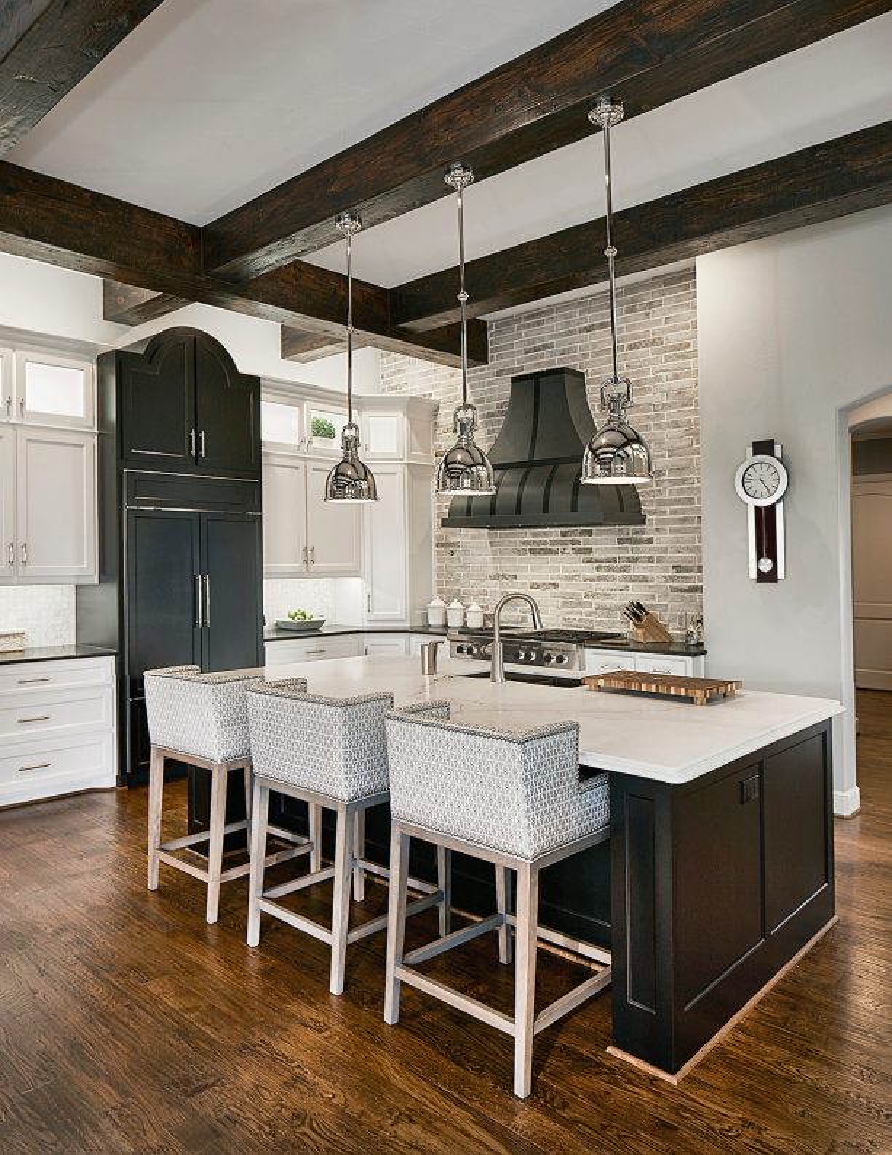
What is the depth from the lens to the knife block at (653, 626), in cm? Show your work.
Edges: (635, 637), (671, 638)
True size across the line of sight ~ 22.7 cm
Size in pixels = sqrt((671 - 635)**2 + (638 - 637)**2) = 36 px
Focal length ~ 840 px
Depth = focal length * true size / size in pixels = 840 * 22.7 / 36 = 529.7 cm
